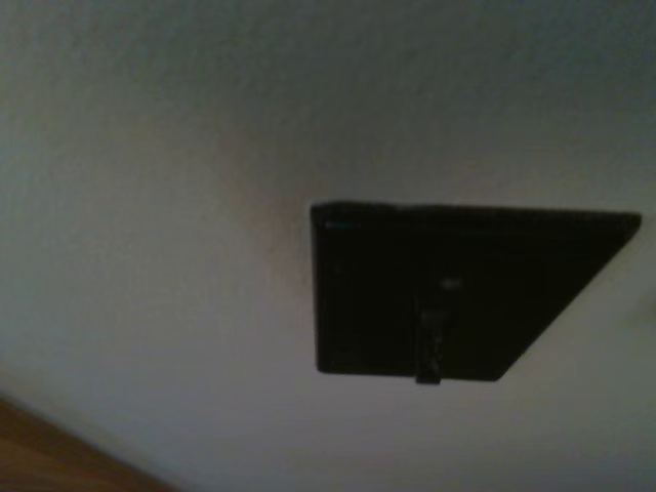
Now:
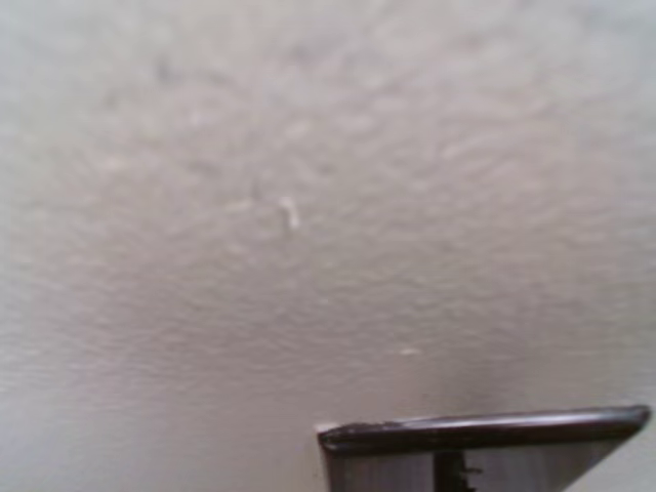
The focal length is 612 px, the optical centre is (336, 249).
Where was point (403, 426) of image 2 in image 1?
[393, 206]
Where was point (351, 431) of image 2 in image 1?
[343, 205]
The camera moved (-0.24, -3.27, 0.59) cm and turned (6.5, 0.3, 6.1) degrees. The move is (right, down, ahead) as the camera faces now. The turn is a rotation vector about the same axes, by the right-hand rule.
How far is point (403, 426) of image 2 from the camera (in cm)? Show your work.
In image 1: (393, 206)
Lens distortion: small
Corrected for the turn = (393, 206) rotated by (-6.5, -0.3, -6.1) degrees = (388, 270)
Disparity in y = 270 - 426 = -156 px
Pixels from centre = 270 - 249 = 21 px
Depth = (focal length * move down - pixels from centre * move ahead) / disparity = (612 * (-3.27) - 21 * 0.59) / (-156) = (-2001.24 - 12.39) / (-156) = -2013.63 / (-156) = 12.9 cm
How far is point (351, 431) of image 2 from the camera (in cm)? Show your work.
In image 1: (343, 205)
Lens distortion: small
Corrected for the turn = (343, 205) rotated by (-6.5, -0.3, -6.1) degrees = (339, 274)
Disparity in y = 274 - 431 = -157 px
Pixels from centre = 274 - 249 = 25 px
Depth = (focal length * move down - pixels from centre * move ahead) / disparity = (612 * (-3.27) - 25 * 0.59) / (-157) = (-2001.24 - 14.75) / (-157) = -2015.99 / (-157) = 12.8 cm
